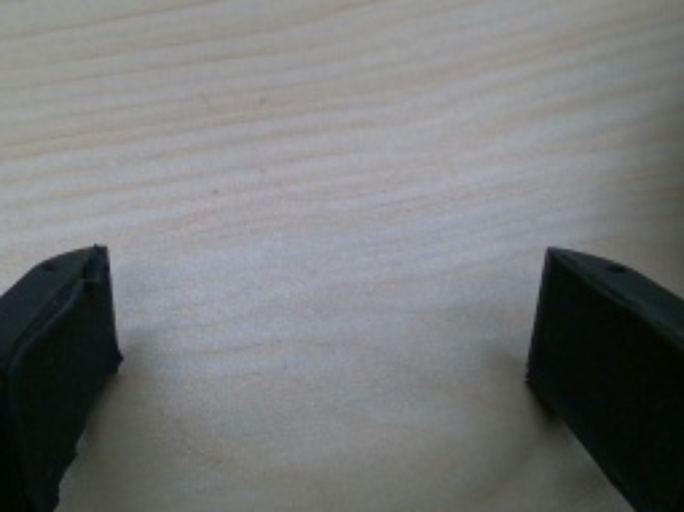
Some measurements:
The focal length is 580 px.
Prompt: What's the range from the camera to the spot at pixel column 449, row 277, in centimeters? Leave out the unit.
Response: 11.8

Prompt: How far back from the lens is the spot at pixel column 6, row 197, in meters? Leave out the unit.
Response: 0.117

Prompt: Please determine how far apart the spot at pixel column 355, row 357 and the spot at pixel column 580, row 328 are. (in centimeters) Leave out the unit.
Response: 3.9

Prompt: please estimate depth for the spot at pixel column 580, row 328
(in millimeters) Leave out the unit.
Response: 85

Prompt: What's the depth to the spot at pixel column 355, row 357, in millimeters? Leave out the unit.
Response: 108

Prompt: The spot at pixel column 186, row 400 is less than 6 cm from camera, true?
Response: Nope.

